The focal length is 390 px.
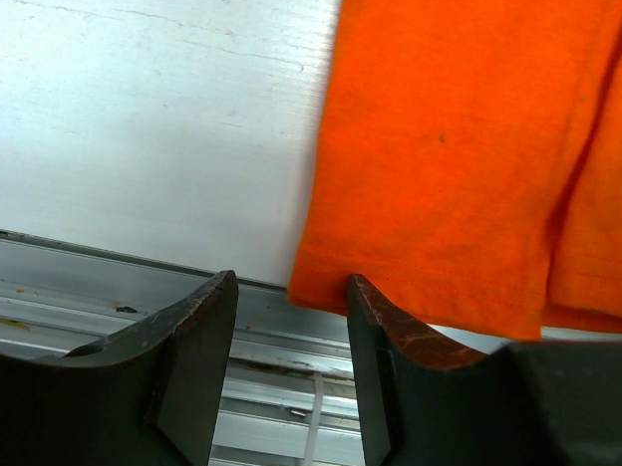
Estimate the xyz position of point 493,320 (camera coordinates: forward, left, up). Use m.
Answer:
(0.161, -0.075, -0.036)

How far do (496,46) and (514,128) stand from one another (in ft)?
0.102

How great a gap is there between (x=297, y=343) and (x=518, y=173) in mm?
117

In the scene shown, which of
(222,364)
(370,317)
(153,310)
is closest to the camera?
(370,317)

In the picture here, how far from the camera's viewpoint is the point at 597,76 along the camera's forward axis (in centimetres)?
14.5

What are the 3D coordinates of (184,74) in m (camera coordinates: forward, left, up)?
(0.147, 0.048, 0.060)

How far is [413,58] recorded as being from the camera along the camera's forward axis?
14.5 cm

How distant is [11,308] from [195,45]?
0.468 feet

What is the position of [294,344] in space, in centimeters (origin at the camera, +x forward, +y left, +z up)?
(18.0, 0.8, -5.1)

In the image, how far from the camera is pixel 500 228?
0.519ft

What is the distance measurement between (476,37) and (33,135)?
17.4cm

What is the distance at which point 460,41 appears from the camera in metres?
0.144

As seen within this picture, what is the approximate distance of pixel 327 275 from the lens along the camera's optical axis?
6.38 inches

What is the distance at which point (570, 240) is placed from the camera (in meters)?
0.153

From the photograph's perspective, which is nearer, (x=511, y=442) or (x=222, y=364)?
(x=511, y=442)

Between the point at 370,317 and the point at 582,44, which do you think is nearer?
the point at 370,317

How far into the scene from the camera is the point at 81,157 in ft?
0.506

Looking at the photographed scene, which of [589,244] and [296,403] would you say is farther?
[296,403]

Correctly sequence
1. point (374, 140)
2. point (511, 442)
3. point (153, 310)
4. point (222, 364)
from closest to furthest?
point (511, 442) → point (222, 364) → point (374, 140) → point (153, 310)

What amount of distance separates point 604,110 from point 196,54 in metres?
0.152

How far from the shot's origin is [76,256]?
165mm

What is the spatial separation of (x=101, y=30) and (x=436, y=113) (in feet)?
0.422

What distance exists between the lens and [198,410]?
3.95 inches
